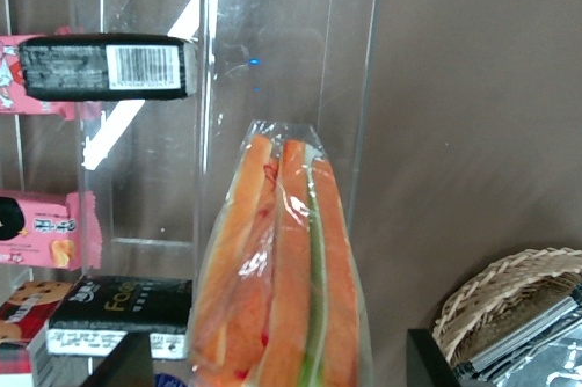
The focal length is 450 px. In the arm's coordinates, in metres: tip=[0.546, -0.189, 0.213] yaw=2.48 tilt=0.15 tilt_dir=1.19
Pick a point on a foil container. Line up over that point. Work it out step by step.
Foil container: pixel (573, 348)
Spot straight below the gripper: (283, 334)
Error right in the picture: about 0.226 m
Error up in the picture: about -0.139 m
Picture right, in the arm's axes = (cos(yaw), sin(yaw)) = (cos(2.48), sin(2.48)) = (-0.789, 0.614)
Picture up, in the arm's axes = (-sin(yaw), cos(yaw)) = (-0.614, -0.789)
Move = error right * picture right + error up * picture up = 0.226 * (-0.789, 0.614) + (-0.139) * (-0.614, -0.789) = (-0.093, 0.248) m
Goal = tip + move = (0.546, -0.189) + (-0.093, 0.248) = (0.453, 0.059) m
Length of the move = sqrt((-0.093)^2 + 0.248^2) = 0.265 m
Lined up to begin with (within 0.02 m)? 0.265 >= 0.02, so no
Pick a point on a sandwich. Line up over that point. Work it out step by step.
Sandwich: pixel (284, 286)
Spot straight below the gripper: (283, 334)
Error right in the picture: about 0.001 m
Error up in the picture: about 0.023 m
Picture right, in the arm's axes = (cos(yaw), sin(yaw)) = (cos(2.48), sin(2.48)) = (-0.789, 0.614)
Picture up, in the arm's axes = (-sin(yaw), cos(yaw)) = (-0.614, -0.789)
Move = error right * picture right + error up * picture up = 0.001 * (-0.789, 0.614) + 0.023 * (-0.614, -0.789) = (-0.015, -0.018) m
Goal = tip + move = (0.546, -0.189) + (-0.015, -0.018) = (0.531, -0.207) m
Length of the move = sqrt((-0.015)^2 + (-0.018)^2) = 0.023 m
Lined up to begin with (within 0.02 m)? 0.023 >= 0.02, so no
